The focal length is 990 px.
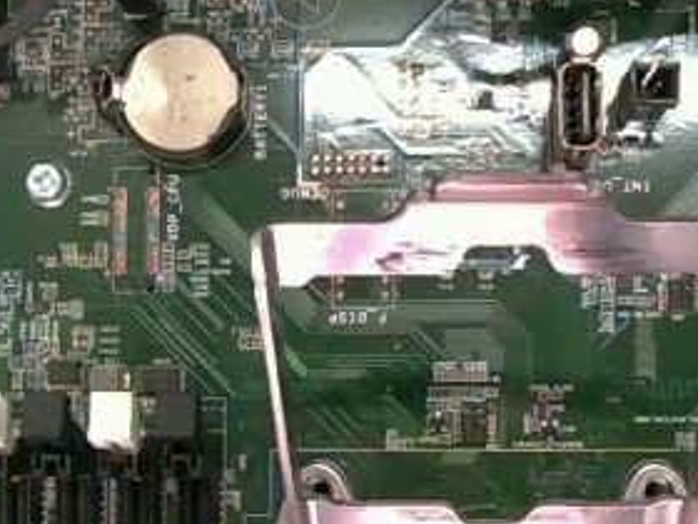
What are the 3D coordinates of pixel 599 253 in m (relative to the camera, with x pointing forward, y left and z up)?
(0.164, -0.042, 0.001)

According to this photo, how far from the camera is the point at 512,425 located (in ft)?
0.531

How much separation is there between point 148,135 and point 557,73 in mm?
68

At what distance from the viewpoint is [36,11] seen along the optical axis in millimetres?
164

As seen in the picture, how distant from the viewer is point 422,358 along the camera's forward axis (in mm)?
165

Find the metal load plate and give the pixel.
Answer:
[482,240]

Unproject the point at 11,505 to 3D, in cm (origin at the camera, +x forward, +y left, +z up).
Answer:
(16.3, 5.6, -4.0)

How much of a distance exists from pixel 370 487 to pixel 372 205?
0.156ft

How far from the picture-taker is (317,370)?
6.54 inches

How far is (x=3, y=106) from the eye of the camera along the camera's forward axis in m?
0.178

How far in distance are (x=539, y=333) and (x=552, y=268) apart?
11 mm

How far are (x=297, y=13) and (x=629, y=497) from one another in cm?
9.9

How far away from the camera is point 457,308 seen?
166 millimetres

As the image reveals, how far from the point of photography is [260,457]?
165 millimetres

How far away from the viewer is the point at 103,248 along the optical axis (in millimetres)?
173
